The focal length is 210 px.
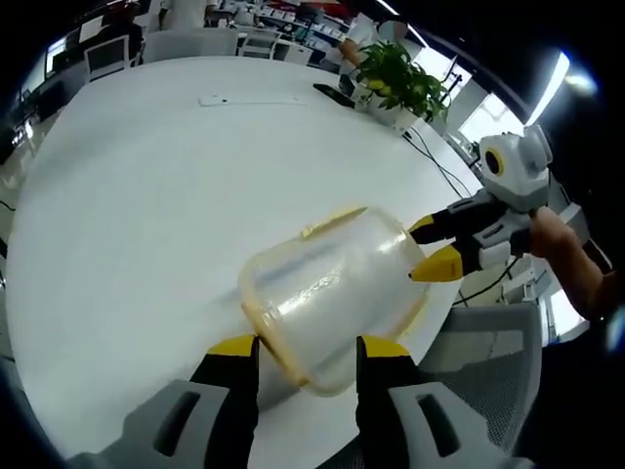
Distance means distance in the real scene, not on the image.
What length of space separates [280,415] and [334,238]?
0.164 metres

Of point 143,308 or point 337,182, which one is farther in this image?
point 337,182

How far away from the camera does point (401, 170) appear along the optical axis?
46.7cm

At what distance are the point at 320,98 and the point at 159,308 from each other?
2.223 ft

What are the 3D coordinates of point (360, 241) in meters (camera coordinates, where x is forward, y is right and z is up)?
(0.165, 0.042, 0.000)

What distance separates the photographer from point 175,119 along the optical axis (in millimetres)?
262

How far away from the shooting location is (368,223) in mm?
176

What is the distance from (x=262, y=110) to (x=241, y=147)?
6.10 inches

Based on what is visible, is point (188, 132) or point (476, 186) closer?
point (188, 132)

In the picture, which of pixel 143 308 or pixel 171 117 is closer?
pixel 143 308

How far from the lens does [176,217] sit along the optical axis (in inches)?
7.41

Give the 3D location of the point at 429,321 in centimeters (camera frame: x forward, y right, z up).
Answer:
(25.4, 17.9, -11.9)

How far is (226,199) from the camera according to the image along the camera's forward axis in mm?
224

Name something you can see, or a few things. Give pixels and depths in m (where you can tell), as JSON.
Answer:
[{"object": "white bench", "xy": [146, 195], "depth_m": 0.183}, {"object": "chair", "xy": [488, 362]}, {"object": "clear plastic food container", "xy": [327, 293]}]

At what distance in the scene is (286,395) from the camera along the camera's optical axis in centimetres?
14.7

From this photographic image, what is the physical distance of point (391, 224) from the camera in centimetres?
18.7

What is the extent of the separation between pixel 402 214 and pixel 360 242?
0.240m

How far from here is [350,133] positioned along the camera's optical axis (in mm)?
458
